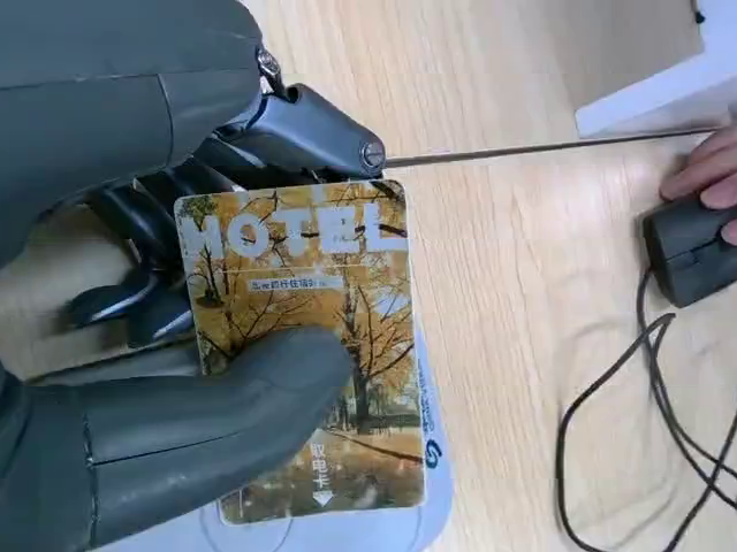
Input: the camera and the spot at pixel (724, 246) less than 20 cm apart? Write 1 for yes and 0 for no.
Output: 0
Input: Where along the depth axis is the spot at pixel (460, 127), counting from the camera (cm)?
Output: 21.4 cm
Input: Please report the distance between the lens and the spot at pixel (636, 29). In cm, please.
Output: 30.1 cm
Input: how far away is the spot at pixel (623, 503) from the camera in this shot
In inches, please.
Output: 9.3 in
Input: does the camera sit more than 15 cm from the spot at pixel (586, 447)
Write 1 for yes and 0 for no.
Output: 1
